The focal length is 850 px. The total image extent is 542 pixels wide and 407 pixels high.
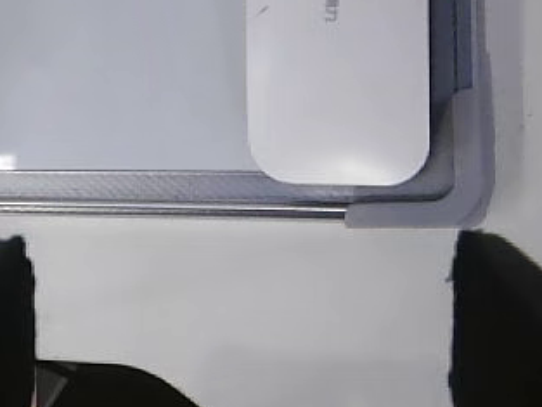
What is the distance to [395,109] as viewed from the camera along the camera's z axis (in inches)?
10.74

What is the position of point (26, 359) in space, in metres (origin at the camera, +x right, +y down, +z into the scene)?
(-0.034, 0.021, 0.120)

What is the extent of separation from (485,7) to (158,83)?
0.423 ft

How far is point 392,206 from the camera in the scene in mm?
290

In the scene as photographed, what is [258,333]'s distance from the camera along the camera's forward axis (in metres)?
0.332

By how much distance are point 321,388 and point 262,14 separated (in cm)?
14.1

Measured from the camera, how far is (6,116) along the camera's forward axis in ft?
1.163

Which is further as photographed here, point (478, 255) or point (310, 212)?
point (310, 212)

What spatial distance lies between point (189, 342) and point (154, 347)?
0.049 feet

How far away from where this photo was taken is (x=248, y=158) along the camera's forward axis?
326 mm

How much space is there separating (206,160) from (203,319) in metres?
0.062

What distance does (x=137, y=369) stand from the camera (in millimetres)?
346

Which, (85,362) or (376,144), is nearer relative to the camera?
(376,144)

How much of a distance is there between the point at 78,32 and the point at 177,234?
93 millimetres

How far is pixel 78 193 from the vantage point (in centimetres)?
34.6

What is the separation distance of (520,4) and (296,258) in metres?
0.124

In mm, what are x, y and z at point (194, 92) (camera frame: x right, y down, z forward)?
(-30, -44, 332)

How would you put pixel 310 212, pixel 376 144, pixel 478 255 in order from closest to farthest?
pixel 478 255
pixel 376 144
pixel 310 212

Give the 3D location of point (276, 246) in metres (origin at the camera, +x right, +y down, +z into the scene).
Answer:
(0.002, 0.016, 0.328)

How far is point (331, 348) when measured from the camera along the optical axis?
0.325 meters

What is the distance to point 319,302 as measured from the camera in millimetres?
325

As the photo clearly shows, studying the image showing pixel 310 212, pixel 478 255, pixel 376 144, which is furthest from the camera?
pixel 310 212

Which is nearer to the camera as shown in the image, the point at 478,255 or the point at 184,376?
the point at 478,255
